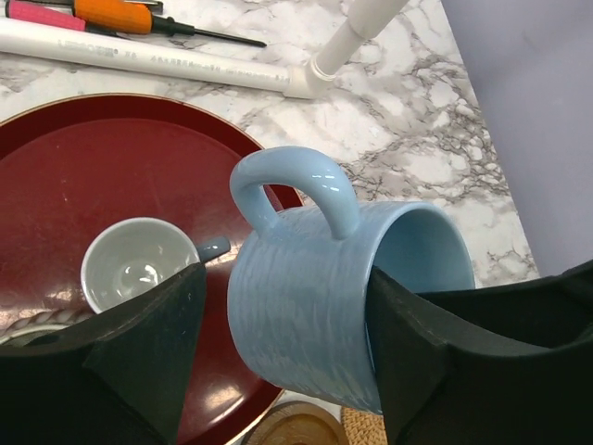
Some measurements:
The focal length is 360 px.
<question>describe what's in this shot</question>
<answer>A black gripper holds a light blue mug tipped on its side above a marble-patterned surface, with a dark red round tray holding a small cup, plus a white pipe and some screwdriver-like tools nearby.</answer>
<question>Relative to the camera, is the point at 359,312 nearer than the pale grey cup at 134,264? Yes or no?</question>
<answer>yes</answer>
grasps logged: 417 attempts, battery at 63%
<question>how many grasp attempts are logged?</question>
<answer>417 grasp attempts are logged.</answer>
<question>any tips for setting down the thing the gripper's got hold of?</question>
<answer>Turn it upright, lower gently</answer>
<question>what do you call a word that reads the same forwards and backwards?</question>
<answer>It's called a palindrome.</answer>
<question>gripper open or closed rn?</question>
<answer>Closed on the mug wall</answer>
